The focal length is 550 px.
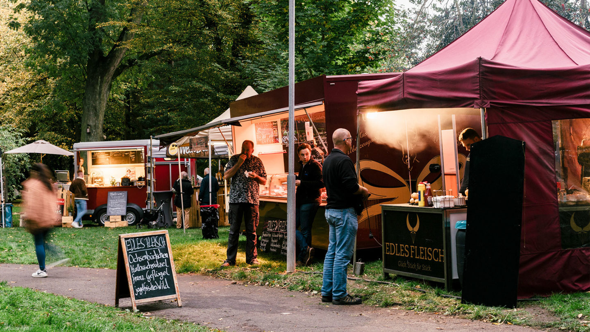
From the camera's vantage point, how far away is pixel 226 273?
30.0ft

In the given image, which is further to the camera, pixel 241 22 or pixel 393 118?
pixel 241 22

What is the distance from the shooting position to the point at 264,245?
36.3ft

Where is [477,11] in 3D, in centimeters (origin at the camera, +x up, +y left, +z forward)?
(456, -538, 1641)

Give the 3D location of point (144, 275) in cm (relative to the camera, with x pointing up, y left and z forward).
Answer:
(-132, 181, 669)

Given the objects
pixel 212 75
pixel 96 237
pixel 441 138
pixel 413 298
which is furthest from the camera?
pixel 212 75

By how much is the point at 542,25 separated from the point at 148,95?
22400 mm

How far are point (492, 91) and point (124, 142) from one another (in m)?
16.4

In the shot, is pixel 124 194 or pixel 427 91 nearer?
pixel 427 91

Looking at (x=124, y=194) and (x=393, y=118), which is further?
(x=124, y=194)

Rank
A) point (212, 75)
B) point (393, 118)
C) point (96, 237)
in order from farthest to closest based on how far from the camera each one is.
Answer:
point (212, 75) > point (96, 237) > point (393, 118)

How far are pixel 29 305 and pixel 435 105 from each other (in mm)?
5380

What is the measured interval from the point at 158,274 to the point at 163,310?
1.44 feet

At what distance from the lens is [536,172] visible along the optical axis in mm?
6574

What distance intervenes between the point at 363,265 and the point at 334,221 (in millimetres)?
1423

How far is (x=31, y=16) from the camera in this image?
24938 mm

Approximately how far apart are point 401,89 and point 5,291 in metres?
5.85

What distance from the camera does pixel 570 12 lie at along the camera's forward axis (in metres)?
15.3

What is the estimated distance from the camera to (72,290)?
26.2 feet

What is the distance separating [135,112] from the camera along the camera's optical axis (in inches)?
1396

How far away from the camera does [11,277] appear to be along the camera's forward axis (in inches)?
363

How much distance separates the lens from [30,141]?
116 ft

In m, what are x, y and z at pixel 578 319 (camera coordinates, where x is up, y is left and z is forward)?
(-1.49, -2.76, 5.41)
